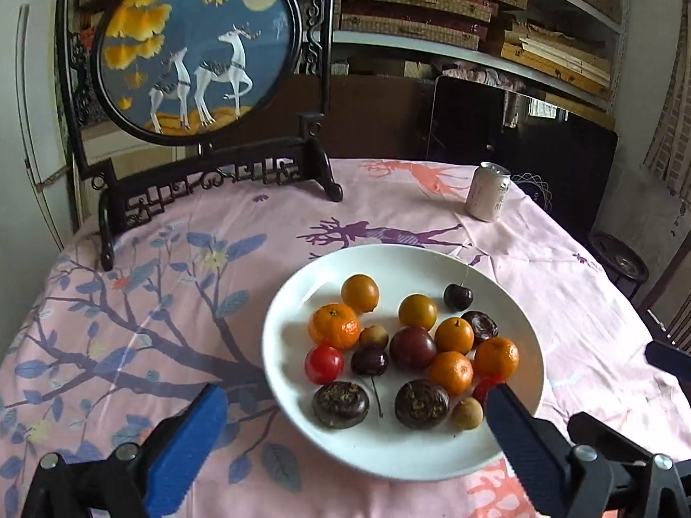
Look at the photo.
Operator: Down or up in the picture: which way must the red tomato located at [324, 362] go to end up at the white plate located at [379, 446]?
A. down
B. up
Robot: A
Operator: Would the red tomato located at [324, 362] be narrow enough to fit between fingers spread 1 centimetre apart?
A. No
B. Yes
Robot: A
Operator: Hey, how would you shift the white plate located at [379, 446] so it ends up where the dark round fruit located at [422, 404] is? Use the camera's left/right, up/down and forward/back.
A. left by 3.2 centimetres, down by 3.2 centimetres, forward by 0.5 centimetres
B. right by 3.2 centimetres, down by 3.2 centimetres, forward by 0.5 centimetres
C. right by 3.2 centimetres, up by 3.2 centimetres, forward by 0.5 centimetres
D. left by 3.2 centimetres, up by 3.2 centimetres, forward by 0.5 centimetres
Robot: C
